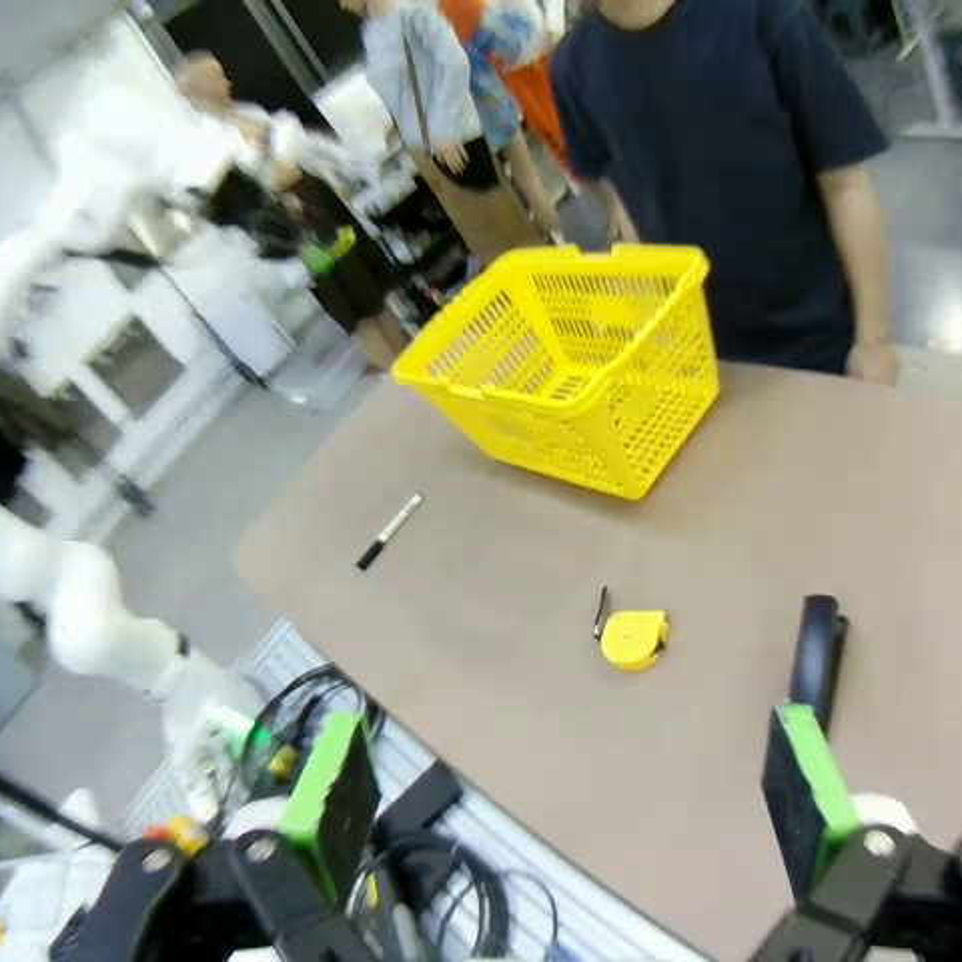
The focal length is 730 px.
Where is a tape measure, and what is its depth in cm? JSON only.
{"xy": [634, 638], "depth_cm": 67.0}
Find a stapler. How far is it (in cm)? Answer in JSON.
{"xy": [818, 650], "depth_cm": 54.3}
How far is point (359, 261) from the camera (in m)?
2.489
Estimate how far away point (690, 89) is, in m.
0.806
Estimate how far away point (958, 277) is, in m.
2.182
